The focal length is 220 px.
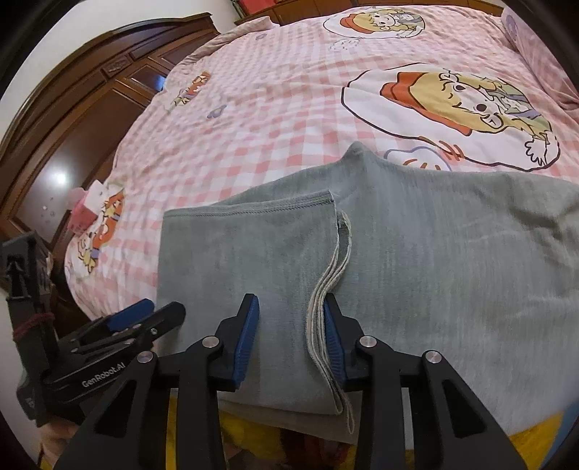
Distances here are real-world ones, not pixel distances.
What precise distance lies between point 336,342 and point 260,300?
6.6cm

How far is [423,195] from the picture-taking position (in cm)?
13.1

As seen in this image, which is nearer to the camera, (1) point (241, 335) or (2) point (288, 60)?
(1) point (241, 335)

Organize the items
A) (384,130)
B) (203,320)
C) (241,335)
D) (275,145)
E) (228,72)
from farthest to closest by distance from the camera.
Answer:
(228,72)
(275,145)
(384,130)
(203,320)
(241,335)

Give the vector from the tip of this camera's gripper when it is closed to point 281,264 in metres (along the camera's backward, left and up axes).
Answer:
(-0.010, 0.006, 0.023)

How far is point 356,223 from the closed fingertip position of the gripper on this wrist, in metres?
0.07

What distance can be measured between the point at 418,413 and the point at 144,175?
50.2 cm

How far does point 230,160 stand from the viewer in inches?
10.03

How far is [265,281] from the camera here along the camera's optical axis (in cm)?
13.9

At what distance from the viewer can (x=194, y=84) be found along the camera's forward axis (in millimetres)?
599

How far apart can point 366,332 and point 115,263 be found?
339 millimetres

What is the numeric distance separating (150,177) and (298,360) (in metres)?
0.40

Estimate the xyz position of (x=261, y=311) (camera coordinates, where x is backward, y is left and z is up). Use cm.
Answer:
(-13.4, 1.7, -4.2)

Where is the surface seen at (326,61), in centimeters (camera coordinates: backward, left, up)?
(-34.7, -7.6, 37.9)

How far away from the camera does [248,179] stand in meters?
0.22

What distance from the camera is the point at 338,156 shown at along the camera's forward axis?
0.19m

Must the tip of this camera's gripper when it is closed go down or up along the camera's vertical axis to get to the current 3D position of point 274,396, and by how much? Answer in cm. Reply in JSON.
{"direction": "down", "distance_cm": 5.6}

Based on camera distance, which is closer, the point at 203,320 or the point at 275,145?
the point at 203,320

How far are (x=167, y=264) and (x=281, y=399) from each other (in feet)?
0.46

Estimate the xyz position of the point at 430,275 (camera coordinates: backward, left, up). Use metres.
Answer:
(-0.110, -0.081, -0.019)

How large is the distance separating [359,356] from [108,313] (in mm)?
333

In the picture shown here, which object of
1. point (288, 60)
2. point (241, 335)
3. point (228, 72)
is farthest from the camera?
point (228, 72)

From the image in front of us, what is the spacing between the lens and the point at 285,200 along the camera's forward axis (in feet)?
0.50

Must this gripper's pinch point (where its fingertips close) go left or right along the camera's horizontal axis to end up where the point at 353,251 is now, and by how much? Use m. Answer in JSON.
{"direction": "right", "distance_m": 0.038}

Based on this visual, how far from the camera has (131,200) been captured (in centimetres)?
33.3

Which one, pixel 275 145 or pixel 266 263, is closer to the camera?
pixel 266 263

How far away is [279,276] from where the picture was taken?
138 millimetres
